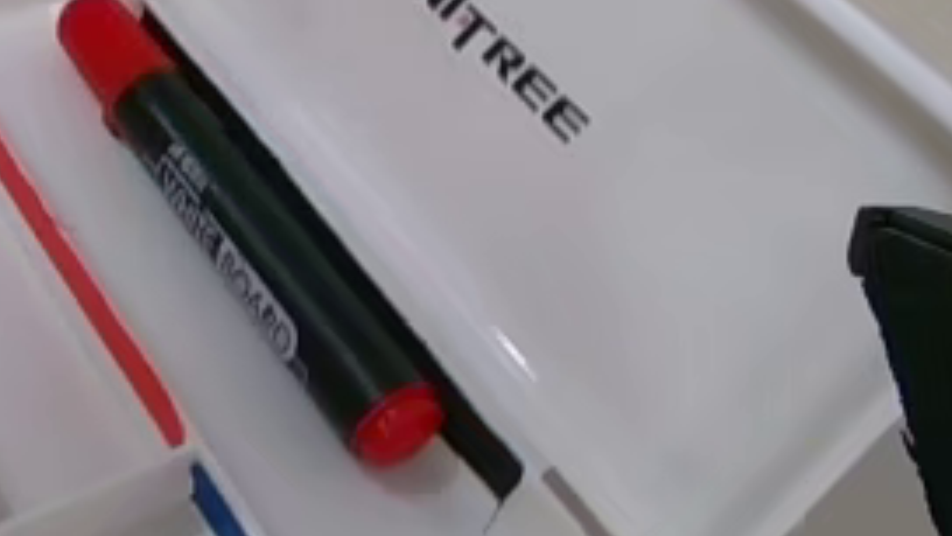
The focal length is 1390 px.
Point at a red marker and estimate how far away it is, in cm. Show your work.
Location: (313, 317)
Endpoints: (208, 254), (277, 201)
Size in pixels = sqrt((277 - 208)^2 + (254 - 201)^2) = 87 px
Actual size ≈ 1.7 cm
Depth = focal length * actual size / size in pixels = 1390 * 1.7 / 87 = 27.2 cm
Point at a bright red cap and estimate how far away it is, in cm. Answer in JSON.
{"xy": [103, 33], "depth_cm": 30.1}
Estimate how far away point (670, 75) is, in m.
0.223
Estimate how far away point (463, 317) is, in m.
0.260
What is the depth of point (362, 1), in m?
0.273
